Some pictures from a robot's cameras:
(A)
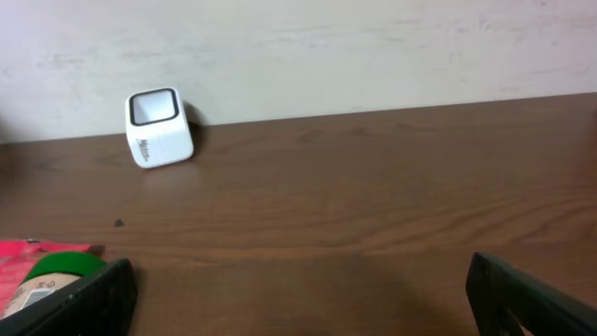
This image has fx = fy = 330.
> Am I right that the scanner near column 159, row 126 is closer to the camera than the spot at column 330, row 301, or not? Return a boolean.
false
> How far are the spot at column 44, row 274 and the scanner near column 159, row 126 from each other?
Around 270 mm, point to point.
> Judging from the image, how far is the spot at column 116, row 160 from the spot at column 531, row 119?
Around 663 mm, point to point.
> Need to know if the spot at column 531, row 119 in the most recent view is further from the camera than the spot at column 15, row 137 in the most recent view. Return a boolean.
false
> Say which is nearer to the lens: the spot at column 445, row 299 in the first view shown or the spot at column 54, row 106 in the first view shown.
The spot at column 445, row 299 in the first view shown, by the look of it.
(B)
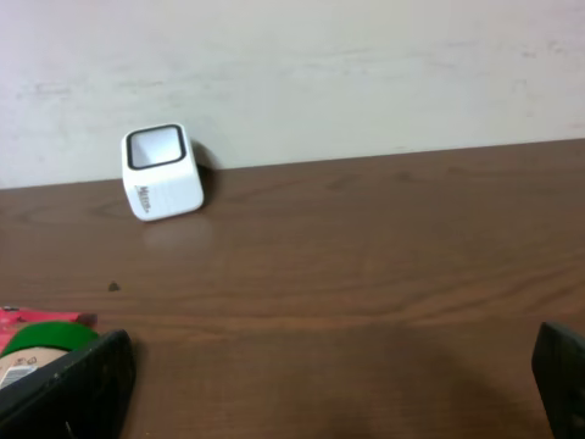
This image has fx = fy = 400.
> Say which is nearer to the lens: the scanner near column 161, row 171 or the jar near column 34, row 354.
The jar.
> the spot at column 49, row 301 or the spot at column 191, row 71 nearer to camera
The spot at column 49, row 301 is closer to the camera.
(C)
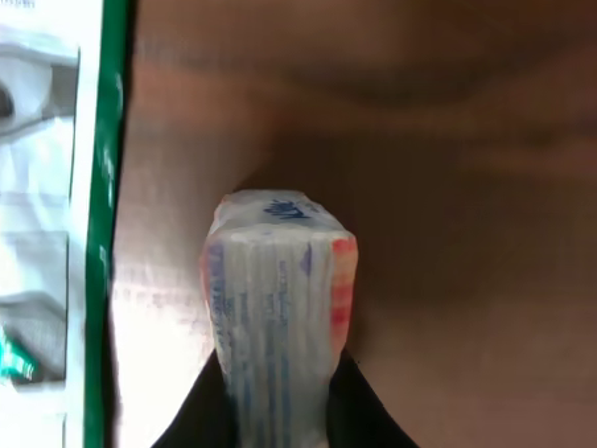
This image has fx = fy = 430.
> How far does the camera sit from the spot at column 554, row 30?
The camera is 114 mm from the spot at column 554, row 30.
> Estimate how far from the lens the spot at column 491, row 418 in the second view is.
Maybe 229 mm.
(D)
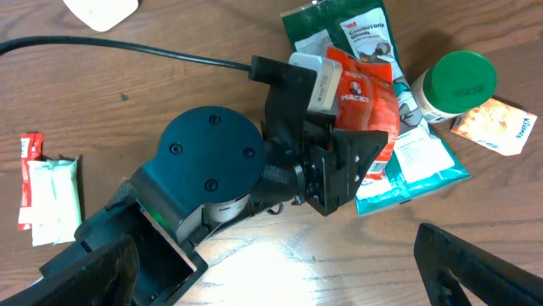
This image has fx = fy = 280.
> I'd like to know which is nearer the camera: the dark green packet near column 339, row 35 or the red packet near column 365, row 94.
The red packet, it seems.
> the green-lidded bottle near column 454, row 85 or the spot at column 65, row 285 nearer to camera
The spot at column 65, row 285 sits closer.
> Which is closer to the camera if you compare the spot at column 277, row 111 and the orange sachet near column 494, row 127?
Pretty sure it's the spot at column 277, row 111.
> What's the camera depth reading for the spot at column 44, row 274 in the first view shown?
It's about 238 mm away.
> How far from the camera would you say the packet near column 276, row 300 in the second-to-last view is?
About 72 mm from the camera.
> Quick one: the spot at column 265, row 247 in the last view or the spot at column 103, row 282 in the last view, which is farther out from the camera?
The spot at column 265, row 247 in the last view is further away.
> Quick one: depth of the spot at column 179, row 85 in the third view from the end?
Close to 565 mm.
